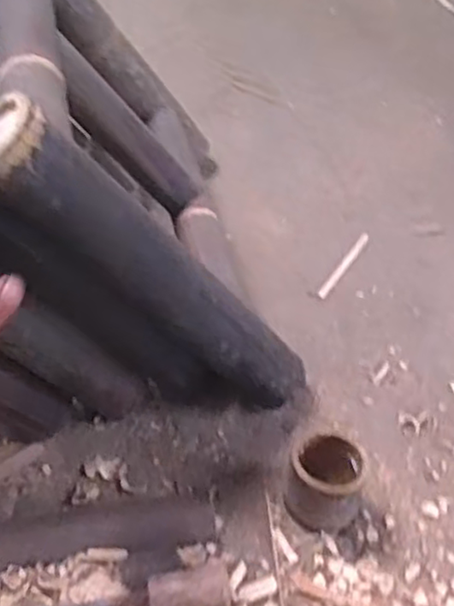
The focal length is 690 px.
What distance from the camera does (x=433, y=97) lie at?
138.5cm

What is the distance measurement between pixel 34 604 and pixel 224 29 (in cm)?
124.8

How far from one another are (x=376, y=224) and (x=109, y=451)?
57.8 centimetres

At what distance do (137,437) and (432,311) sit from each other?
45.3cm

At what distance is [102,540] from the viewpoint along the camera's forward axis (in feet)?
2.450

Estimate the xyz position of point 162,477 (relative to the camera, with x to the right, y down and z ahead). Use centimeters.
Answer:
(-7.8, 20.7, 81.5)

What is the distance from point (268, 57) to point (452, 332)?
785 millimetres

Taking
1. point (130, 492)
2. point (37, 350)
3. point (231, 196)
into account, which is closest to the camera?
point (37, 350)

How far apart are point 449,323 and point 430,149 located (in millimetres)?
420

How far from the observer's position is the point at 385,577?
74.5 cm

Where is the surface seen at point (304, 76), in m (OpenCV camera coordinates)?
(0.159, -0.469, 1.452)

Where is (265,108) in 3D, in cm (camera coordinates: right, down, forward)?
(7.5, -39.2, 140.1)

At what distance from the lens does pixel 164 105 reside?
109.6 cm

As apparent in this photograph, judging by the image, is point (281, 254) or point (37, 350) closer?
point (37, 350)

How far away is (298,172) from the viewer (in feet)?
4.096

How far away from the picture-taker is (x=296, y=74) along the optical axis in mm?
1454

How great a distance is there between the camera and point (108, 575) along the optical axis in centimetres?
72.0

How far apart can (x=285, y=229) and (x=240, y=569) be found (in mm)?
572

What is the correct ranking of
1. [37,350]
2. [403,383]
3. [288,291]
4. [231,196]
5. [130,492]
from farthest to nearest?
[231,196] → [288,291] → [403,383] → [130,492] → [37,350]

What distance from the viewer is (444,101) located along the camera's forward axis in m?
1.374

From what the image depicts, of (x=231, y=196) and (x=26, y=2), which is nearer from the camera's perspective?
(x=26, y=2)

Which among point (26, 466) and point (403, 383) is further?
point (403, 383)

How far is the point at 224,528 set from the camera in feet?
2.523
